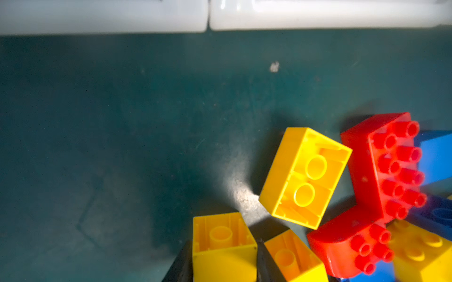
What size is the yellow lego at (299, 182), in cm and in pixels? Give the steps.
Physical size ≈ 4.9 cm
Edge pixels: (283, 219), (321, 134)
Size in pixels = sqrt((321 - 283)^2 + (219 - 134)^2) = 93 px
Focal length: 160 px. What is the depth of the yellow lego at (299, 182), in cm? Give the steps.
Distance from the camera = focal length * physical size / size in pixels = 160 * 4.9 / 93 = 8.4 cm
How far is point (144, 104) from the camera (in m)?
0.088
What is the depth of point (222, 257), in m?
0.075
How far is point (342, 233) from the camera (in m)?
0.113
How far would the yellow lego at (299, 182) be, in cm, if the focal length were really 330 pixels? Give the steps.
Distance from the camera = focal length * physical size / size in pixels = 330 * 4.9 / 93 = 17.4 cm
